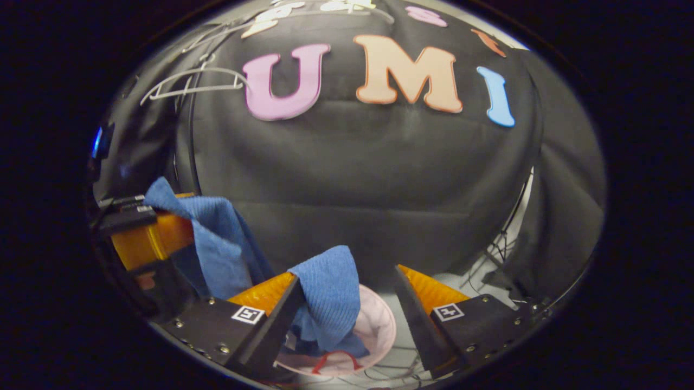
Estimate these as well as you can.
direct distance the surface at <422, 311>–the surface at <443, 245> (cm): 69.6
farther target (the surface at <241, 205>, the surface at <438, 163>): surface at <241, 205>
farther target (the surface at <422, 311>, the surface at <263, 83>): surface at <263, 83>
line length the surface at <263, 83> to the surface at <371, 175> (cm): 47.8
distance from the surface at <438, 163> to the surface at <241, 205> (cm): 68.3
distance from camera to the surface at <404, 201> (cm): 52.3
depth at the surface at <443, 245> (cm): 64.1
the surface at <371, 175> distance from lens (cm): 48.7
